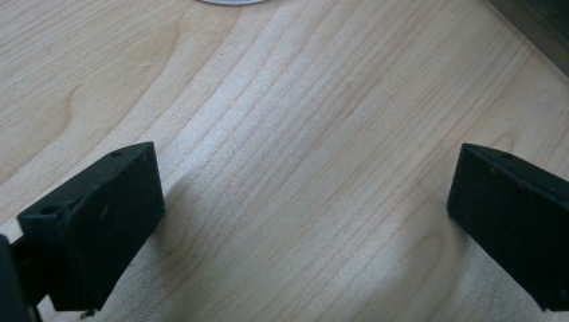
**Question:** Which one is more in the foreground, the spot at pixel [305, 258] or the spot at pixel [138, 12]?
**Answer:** the spot at pixel [305, 258]

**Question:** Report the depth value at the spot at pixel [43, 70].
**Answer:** approx. 11.5 cm

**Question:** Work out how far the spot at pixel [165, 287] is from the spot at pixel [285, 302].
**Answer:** approx. 3.6 cm

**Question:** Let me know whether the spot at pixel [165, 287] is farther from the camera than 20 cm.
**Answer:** nope

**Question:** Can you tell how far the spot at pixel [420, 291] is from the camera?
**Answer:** approx. 8.7 cm

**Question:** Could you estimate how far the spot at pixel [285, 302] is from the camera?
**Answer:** approx. 8.6 cm

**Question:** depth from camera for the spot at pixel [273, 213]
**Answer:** approx. 9.5 cm

